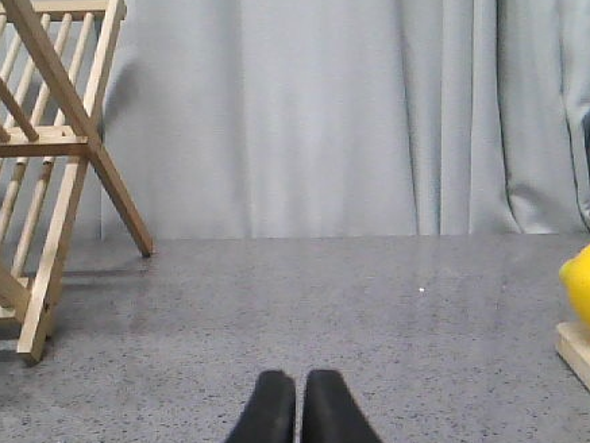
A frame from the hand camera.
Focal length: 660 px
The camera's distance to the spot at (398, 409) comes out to 37.6 centimetres.
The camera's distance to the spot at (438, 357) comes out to 44.3 centimetres.
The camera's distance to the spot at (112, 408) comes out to 39.2 centimetres.
